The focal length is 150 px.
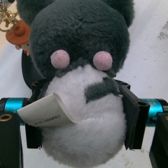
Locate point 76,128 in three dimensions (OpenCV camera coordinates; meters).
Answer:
(-0.004, 0.021, 0.071)

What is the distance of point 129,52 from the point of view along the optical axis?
0.319 metres

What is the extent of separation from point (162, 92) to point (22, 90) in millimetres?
266

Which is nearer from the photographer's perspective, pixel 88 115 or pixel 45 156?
pixel 88 115

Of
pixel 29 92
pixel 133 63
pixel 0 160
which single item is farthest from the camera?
pixel 133 63

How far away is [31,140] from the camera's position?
7.5 centimetres

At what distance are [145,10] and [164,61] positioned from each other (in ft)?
0.410

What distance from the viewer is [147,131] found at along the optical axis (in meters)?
0.273

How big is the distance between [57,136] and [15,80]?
263 mm

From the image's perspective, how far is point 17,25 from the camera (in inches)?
7.12

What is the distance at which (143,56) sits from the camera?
0.316m

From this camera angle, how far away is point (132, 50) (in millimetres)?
321

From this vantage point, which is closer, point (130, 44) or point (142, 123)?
point (142, 123)

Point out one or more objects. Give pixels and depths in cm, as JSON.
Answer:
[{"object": "gold clasp", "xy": [12, 16], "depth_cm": 17.0}]

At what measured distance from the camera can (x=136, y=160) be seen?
0.260 metres

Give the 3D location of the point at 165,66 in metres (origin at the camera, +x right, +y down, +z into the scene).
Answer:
(0.154, -0.034, 0.310)

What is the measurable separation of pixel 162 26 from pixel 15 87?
33.1 centimetres

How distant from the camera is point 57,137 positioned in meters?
0.073
